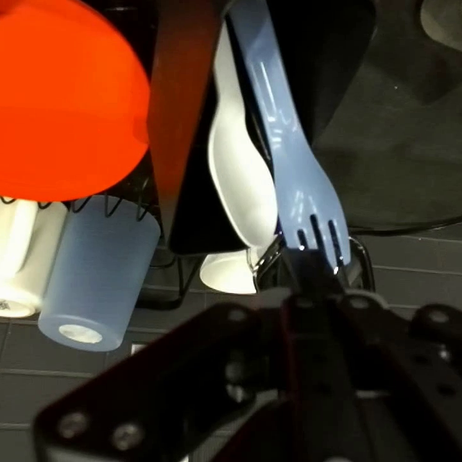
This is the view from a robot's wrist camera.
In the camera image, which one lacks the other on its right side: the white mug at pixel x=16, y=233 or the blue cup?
The blue cup
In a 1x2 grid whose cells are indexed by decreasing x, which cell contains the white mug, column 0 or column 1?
Column 1
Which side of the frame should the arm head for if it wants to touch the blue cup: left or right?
Left
